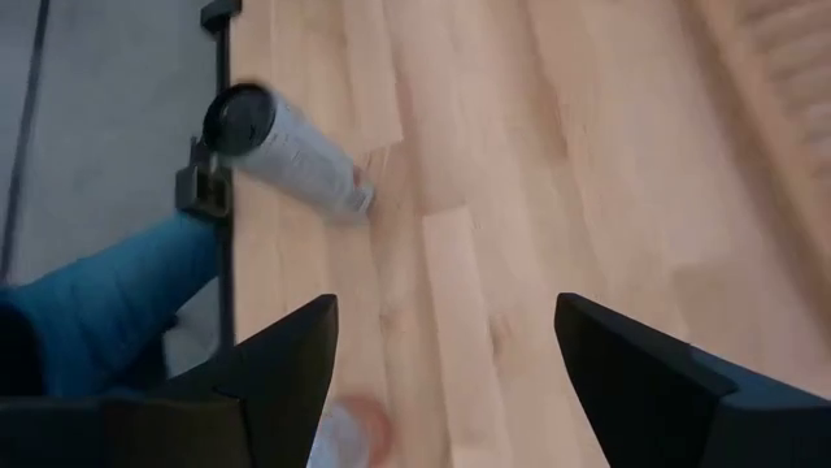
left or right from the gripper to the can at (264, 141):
left
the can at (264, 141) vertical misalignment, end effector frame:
up by 0.020 metres
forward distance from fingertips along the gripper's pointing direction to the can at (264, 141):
0.163 metres
